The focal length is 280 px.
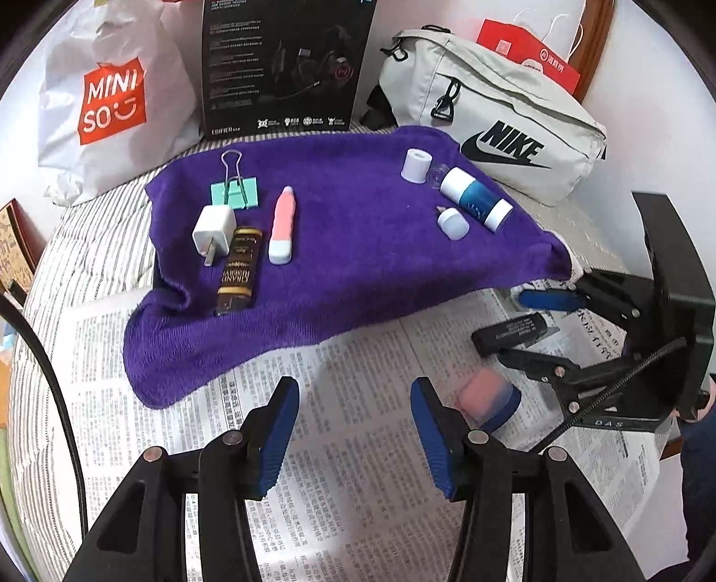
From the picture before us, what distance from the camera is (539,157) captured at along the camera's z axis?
0.31 m

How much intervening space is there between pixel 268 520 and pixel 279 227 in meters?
0.19

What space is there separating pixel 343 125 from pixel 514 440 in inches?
16.91

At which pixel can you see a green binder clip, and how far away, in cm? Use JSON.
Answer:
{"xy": [234, 189], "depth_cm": 21.7}

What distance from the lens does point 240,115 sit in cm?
29.9

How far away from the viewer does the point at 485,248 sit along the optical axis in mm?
249

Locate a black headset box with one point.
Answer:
(285, 64)

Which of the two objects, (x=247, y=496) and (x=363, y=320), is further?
(x=363, y=320)

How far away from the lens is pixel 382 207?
10.11 inches

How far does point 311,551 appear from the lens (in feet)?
0.30

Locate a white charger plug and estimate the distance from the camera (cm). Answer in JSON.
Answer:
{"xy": [213, 233], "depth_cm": 17.3}

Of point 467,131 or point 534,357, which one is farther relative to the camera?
point 467,131

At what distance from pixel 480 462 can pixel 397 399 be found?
97mm

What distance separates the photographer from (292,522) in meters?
0.10

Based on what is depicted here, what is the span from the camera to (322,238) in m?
0.22

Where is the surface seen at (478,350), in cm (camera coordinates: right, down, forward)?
(8.6, 4.1, 18.4)

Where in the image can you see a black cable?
(62,406)

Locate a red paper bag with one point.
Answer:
(528, 50)

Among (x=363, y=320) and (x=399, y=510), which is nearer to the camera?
(x=399, y=510)

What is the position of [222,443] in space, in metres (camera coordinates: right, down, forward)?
(-0.040, 0.044, 0.067)

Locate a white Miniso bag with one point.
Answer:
[112, 101]

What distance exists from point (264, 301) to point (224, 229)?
0.06m

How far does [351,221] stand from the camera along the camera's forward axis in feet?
0.77
